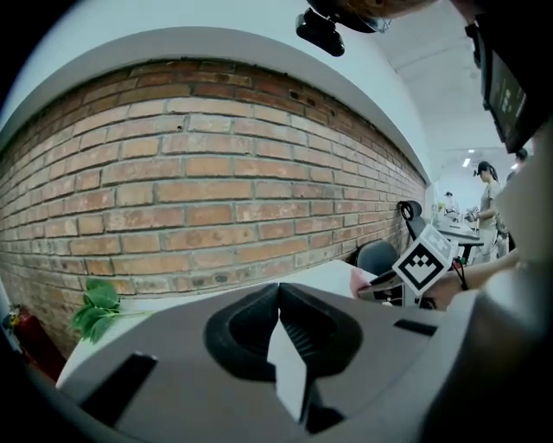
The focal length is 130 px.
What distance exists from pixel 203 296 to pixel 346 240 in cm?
56.2

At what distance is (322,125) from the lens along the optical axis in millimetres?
415

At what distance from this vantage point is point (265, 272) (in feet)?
1.228

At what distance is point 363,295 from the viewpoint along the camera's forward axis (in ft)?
0.736

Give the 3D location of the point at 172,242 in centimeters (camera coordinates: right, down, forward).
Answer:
(-25.2, 5.5, 26.1)

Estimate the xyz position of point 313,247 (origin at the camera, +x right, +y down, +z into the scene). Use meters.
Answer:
(0.129, 0.097, 0.445)

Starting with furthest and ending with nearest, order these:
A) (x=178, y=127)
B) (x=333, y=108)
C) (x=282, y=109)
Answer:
(x=333, y=108), (x=282, y=109), (x=178, y=127)

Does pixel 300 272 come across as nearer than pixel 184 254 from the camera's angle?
No

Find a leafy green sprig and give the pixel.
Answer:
[98,306]

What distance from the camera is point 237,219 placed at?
0.326 m

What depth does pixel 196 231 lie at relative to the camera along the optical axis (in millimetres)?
285

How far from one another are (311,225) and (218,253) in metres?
0.302

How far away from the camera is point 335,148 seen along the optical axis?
1.481ft

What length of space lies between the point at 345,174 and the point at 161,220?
2.084 feet

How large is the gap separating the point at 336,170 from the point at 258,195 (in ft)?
1.085

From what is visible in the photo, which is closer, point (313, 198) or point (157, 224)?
point (157, 224)

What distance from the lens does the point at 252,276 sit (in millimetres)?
358

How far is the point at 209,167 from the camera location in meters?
0.283
